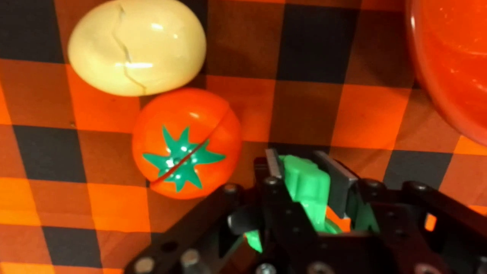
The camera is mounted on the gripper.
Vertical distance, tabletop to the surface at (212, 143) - 1.6 inches
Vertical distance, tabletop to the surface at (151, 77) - 1.5 inches
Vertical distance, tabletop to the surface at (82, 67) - 1.4 inches
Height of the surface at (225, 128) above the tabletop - 1.4 inches
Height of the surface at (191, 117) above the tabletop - 1.5 inches
